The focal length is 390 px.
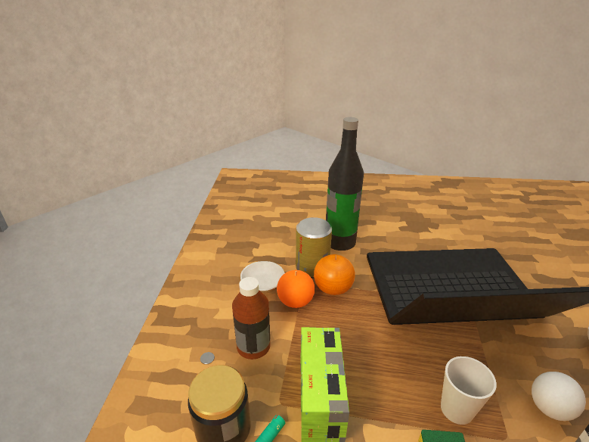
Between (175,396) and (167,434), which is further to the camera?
(175,396)

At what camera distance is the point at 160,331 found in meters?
0.71

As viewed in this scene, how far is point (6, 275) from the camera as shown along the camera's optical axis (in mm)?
2248

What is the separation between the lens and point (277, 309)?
29.94 inches

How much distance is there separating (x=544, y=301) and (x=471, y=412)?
0.700 ft

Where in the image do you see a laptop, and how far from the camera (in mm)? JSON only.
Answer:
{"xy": [460, 275], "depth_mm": 826}

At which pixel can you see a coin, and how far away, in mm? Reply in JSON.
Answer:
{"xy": [207, 358], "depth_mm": 664}

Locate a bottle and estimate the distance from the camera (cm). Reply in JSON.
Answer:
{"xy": [345, 190], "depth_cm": 83.0}

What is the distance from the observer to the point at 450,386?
54.1 cm

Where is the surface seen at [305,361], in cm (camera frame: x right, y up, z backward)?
(1.5, -20.5, -57.0)

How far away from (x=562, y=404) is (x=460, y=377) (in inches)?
5.26

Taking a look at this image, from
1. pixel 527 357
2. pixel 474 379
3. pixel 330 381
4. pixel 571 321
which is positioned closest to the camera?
pixel 330 381

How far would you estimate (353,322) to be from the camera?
28.89 inches

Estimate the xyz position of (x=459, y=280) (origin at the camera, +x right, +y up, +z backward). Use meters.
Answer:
(0.343, -0.124, -0.815)

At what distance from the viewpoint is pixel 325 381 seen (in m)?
0.54

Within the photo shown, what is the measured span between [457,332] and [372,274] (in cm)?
20.4

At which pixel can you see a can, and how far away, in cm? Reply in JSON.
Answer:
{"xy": [311, 243], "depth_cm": 78.5}

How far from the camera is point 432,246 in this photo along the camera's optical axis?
3.065 ft

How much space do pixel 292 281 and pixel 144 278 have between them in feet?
5.71

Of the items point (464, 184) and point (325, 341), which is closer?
point (325, 341)

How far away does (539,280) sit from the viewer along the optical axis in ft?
2.74
